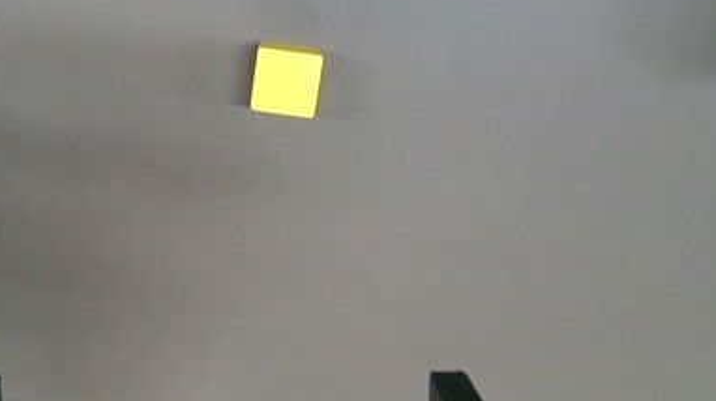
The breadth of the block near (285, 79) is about 5 cm.
